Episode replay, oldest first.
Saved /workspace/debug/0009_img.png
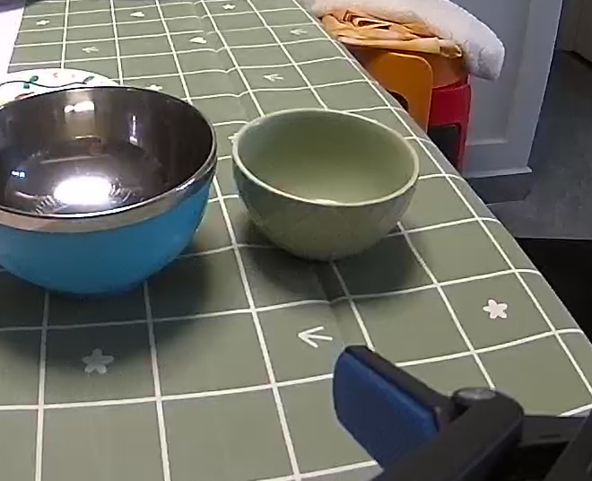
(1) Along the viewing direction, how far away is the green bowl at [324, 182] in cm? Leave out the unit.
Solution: 38.5
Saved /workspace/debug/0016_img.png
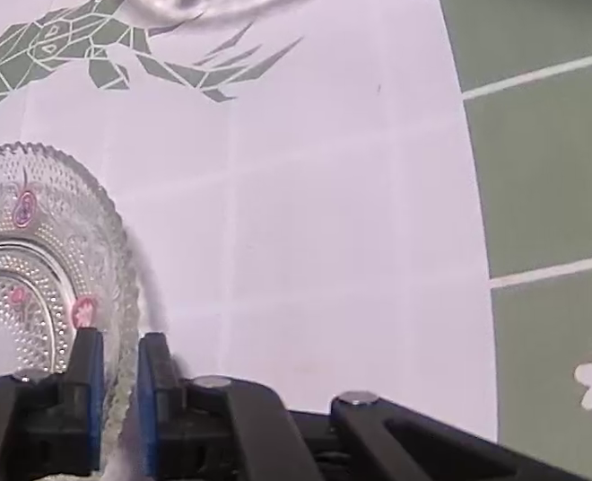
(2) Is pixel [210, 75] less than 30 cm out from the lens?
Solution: Yes.
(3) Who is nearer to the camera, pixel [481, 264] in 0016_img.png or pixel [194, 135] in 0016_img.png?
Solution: pixel [481, 264] in 0016_img.png
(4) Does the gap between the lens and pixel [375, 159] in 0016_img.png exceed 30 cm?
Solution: No.
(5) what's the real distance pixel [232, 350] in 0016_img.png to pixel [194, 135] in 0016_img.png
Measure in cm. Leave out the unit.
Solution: 6.7
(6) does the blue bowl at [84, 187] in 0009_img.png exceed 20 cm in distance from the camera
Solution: Yes.
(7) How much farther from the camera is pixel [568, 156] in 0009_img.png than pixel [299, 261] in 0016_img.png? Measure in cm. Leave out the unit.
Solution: 183.0
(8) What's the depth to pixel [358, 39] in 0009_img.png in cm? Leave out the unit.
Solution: 103.8
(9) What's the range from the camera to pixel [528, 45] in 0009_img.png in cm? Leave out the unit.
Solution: 153.0
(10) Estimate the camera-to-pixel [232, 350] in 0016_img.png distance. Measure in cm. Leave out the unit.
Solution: 16.1
